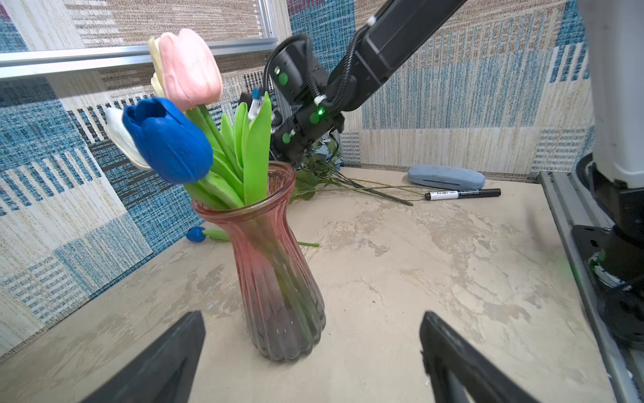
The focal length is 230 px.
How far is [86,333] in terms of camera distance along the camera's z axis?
1.238 ft

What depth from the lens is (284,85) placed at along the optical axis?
348 mm

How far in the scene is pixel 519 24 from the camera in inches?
17.39

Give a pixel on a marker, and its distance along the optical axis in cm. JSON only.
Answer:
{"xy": [463, 193], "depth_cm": 49.2}

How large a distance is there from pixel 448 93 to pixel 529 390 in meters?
0.55

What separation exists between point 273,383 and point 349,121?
66.6 centimetres

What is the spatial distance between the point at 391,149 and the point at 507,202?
323mm

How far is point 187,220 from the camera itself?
24.50 inches

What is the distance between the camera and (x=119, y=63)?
42.4cm

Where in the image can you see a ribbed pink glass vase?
(279,279)

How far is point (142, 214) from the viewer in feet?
1.75

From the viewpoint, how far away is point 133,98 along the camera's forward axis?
49.3 cm

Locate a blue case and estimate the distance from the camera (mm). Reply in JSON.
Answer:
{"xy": [445, 176], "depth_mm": 525}

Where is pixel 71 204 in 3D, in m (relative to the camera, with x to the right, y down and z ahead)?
(-0.461, 0.018, 0.436)

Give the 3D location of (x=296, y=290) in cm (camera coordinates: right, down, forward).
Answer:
(-1.5, 9.9, 25.0)

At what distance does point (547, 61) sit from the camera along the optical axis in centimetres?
44.4

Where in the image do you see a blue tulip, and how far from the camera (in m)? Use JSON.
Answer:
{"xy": [196, 233], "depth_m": 0.531}

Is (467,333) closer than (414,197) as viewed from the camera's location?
Yes

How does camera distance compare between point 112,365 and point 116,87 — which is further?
point 116,87

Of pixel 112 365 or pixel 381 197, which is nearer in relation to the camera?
pixel 112 365

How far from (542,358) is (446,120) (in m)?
0.50
